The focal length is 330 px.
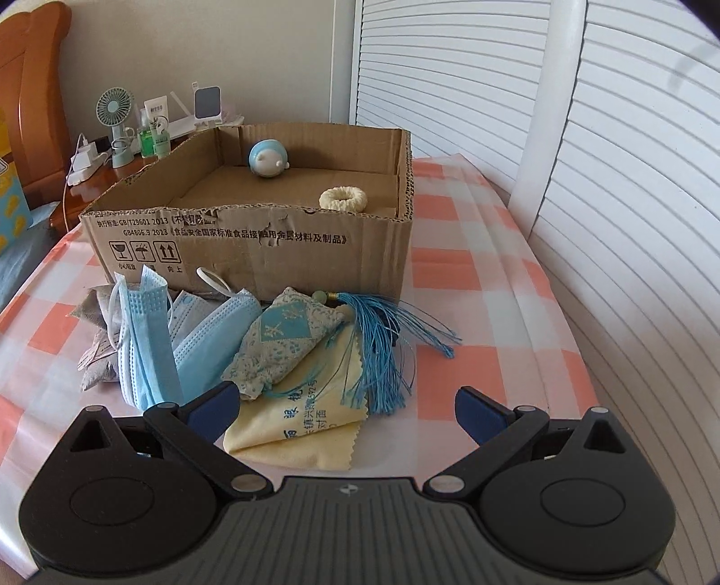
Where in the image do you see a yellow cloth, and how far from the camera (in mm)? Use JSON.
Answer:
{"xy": [306, 419], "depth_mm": 166}

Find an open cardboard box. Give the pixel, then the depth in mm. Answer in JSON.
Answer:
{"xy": [252, 252], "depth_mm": 208}

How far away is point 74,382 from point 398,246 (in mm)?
248

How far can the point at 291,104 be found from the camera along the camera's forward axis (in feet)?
2.886

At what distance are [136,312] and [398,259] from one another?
147 mm

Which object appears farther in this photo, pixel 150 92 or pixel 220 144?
pixel 150 92

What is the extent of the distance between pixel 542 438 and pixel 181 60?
3.542 feet

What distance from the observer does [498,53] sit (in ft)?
1.130

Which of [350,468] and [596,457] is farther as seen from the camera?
[350,468]

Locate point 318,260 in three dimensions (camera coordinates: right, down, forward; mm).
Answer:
(-19, -31, 206)

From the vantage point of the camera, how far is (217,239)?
8.01 inches

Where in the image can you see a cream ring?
(343, 198)

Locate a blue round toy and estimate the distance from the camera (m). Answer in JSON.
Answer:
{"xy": [269, 159], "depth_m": 0.349}

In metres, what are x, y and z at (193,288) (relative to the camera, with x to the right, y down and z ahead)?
(-0.119, -0.017, 0.238)

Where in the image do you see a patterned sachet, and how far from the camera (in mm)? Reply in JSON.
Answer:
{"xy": [284, 342], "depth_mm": 186}

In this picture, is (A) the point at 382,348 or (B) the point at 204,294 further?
(B) the point at 204,294

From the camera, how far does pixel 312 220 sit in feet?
0.613

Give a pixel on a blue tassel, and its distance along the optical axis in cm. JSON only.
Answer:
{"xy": [383, 356], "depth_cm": 19.1}

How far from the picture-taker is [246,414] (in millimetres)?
172

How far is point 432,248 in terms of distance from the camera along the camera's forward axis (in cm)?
29.7

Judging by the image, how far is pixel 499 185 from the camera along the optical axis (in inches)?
17.64

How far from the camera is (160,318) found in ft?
0.450

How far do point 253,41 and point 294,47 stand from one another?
12.5 centimetres
